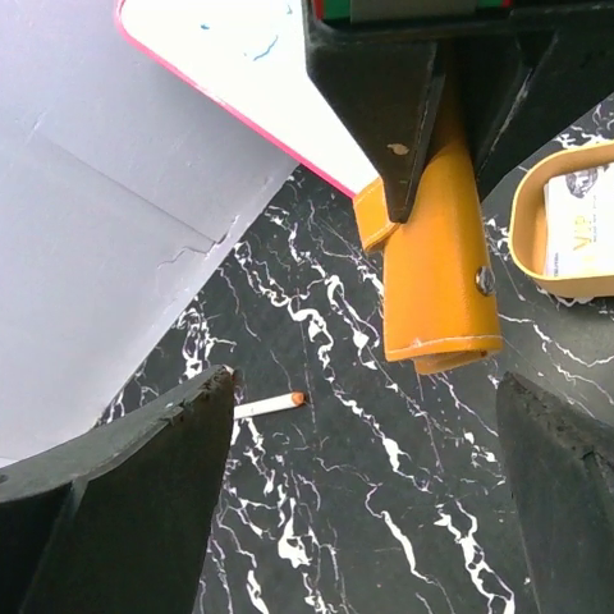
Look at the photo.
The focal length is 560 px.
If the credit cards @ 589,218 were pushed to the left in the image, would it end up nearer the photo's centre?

Yes.

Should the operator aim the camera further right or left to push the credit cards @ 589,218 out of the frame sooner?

Left.

